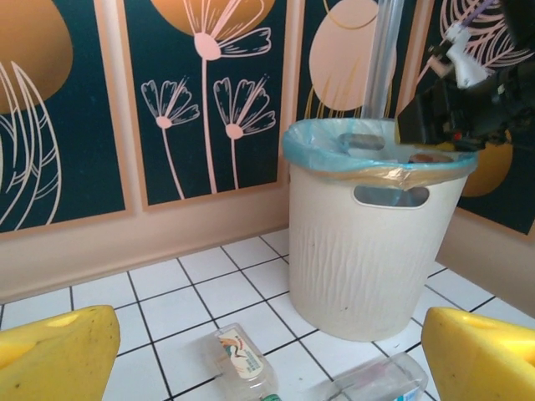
Query: fingertips—the bin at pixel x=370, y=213 distance?
Result: It's 334 millimeters.
Query: Lining up with the bottle at pixel x=246, y=376 — what's the left/right and up/down move for the gripper?
Result: Move 26 millimeters to the left and 286 millimeters down to align with the bottle at pixel x=246, y=376.
Query: How far must you still advance to be level with the bottle at pixel x=246, y=376?
Result: About 188 millimeters.
